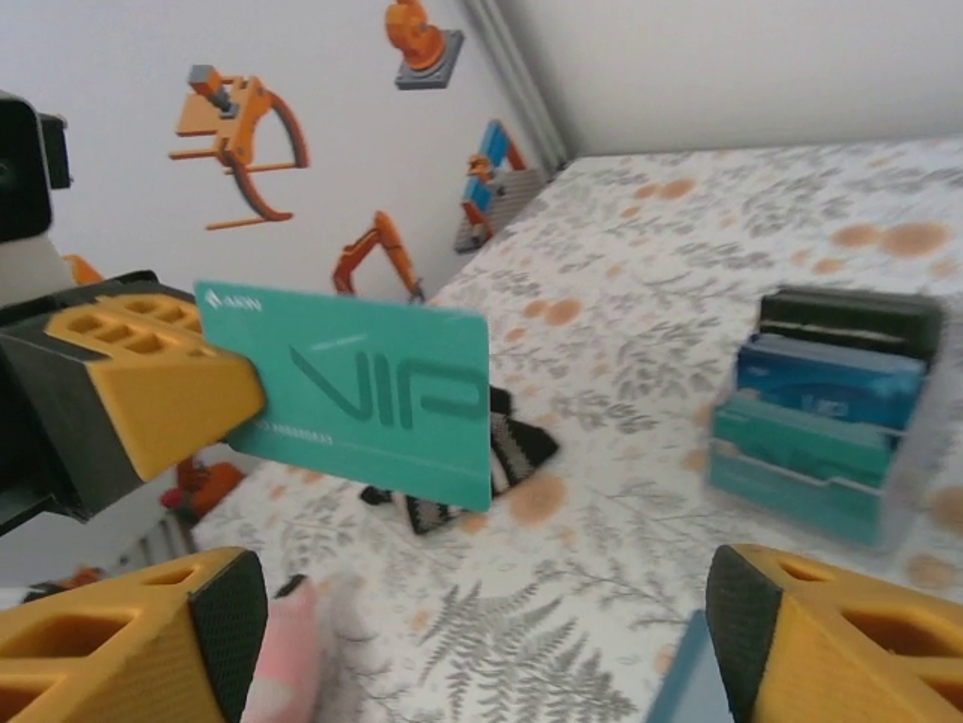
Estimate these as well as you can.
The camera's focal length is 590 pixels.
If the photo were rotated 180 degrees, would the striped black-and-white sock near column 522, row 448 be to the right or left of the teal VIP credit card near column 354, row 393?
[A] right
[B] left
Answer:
B
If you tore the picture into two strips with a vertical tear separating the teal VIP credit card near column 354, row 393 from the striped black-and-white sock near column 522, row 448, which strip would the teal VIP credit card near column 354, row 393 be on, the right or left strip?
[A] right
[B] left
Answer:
B
